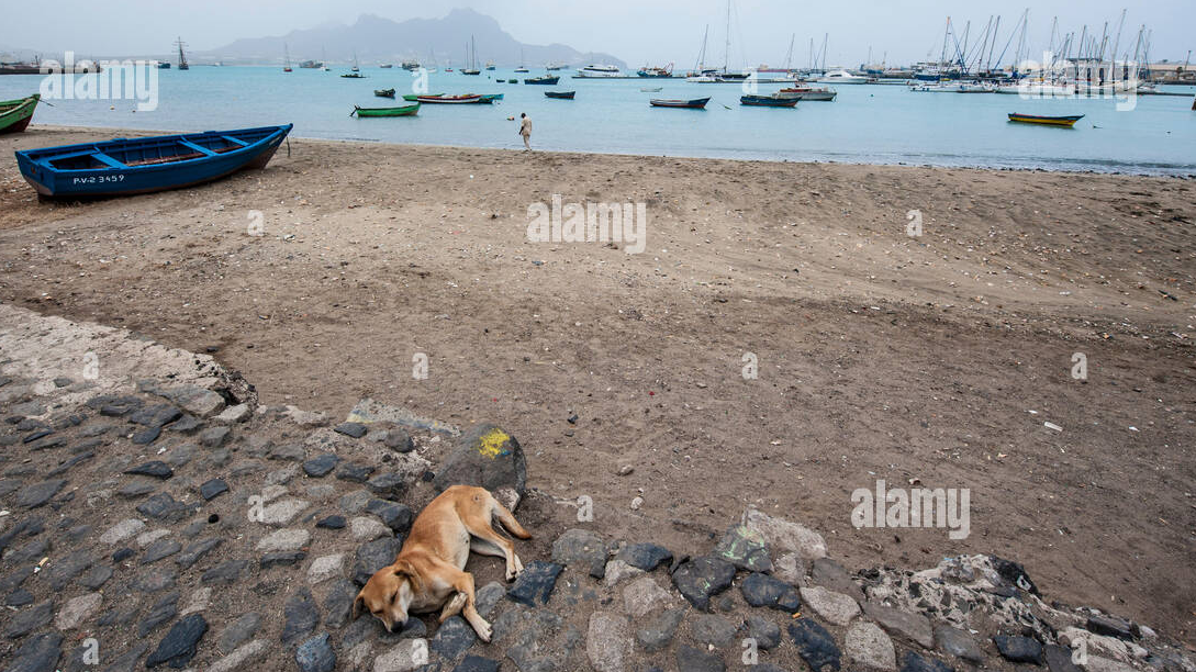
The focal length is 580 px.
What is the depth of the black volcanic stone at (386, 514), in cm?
419.9
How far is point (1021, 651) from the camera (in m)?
3.238
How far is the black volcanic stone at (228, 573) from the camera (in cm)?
361.1
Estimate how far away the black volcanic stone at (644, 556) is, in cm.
388.4
